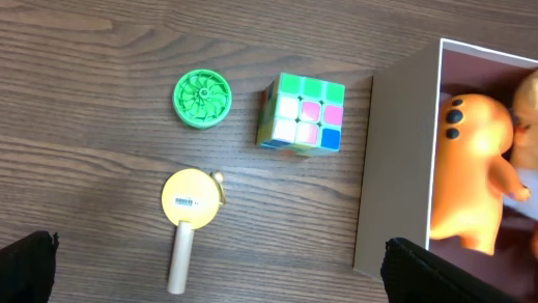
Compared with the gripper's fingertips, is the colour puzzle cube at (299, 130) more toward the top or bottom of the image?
The colour puzzle cube at (299, 130) is closer to the top edge than the gripper's fingertips.

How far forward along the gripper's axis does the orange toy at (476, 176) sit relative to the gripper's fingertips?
Around 15.6 centimeters forward.

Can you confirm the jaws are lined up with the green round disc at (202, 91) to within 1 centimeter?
No.

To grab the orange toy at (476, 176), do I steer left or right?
Right!

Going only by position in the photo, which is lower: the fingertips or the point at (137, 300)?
The point at (137, 300) is lower in the photo.

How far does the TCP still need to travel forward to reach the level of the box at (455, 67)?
Roughly 21.1 centimeters ahead of the tips.

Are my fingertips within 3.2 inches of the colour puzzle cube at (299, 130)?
No.

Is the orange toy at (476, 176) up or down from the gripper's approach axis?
In the gripper frame, pointing straight at the orange toy at (476, 176) requires the gripper to move down.

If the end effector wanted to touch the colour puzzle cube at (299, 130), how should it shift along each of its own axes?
Move 6.2 centimeters right, 4.5 centimeters down and 16.7 centimeters forward.

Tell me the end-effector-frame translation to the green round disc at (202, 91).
The fingertips will meet the green round disc at (202, 91) after a gripper-frame move of 1.6 centimeters left, 2.8 centimeters down and 20.9 centimeters forward.

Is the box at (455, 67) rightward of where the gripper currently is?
Yes.

